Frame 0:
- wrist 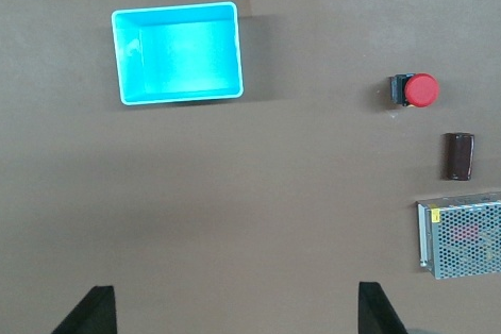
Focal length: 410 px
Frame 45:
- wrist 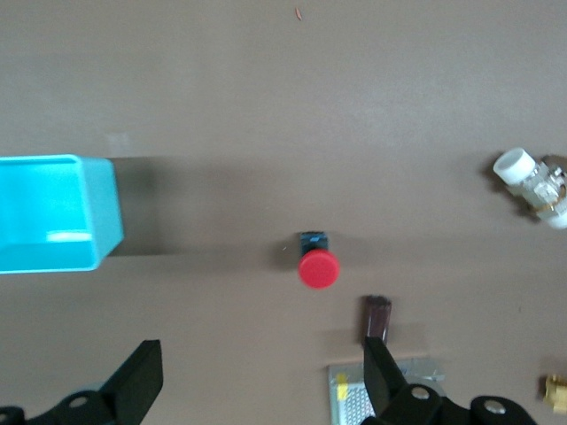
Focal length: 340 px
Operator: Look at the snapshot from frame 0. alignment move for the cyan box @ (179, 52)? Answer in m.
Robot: left by 0.104; up by 0.140
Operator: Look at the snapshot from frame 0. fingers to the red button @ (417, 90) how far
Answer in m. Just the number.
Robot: 0.381
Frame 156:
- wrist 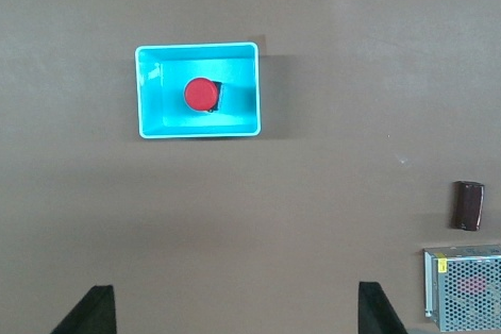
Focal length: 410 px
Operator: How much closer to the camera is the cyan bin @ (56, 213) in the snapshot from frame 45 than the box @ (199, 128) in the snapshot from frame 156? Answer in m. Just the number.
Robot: 0.165
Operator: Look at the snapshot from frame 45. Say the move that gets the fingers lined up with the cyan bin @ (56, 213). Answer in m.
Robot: left by 0.248; up by 0.046
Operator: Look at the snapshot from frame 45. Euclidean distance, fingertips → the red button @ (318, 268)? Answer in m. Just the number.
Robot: 0.163
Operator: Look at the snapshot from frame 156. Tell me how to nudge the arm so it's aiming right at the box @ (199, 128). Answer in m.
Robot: left by 0.077; up by 0.041
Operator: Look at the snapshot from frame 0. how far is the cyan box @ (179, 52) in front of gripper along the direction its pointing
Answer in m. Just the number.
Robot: 0.393
